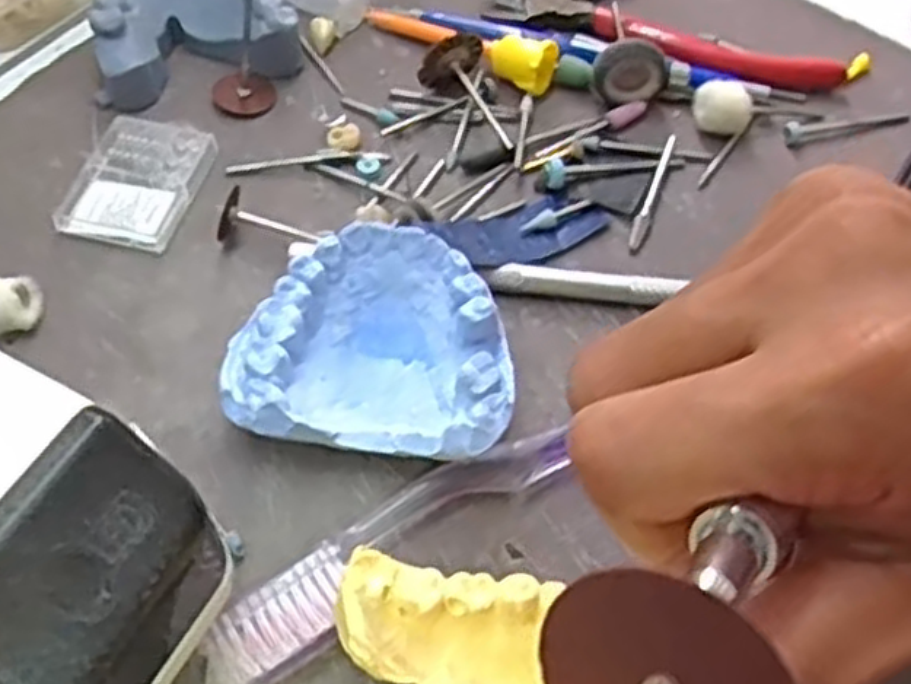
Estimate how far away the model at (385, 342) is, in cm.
25.5
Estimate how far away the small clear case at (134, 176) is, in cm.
30.7
